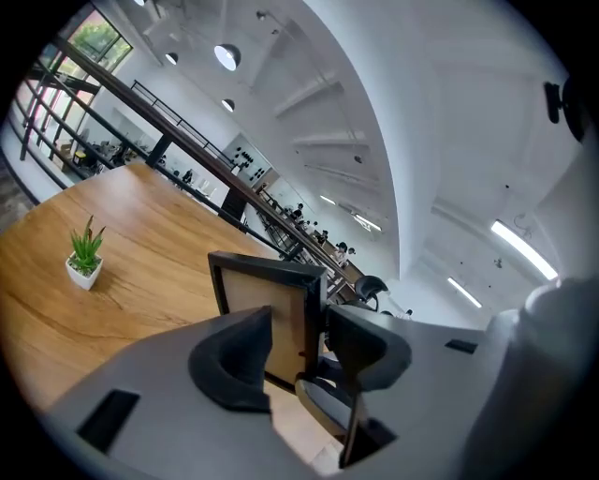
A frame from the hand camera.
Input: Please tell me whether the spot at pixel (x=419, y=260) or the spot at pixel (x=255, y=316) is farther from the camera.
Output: The spot at pixel (x=419, y=260)
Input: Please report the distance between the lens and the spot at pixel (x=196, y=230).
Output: Around 0.47 metres
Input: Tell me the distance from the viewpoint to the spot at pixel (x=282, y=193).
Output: Around 5.66 metres
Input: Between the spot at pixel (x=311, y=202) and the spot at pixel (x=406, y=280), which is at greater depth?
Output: The spot at pixel (x=311, y=202)
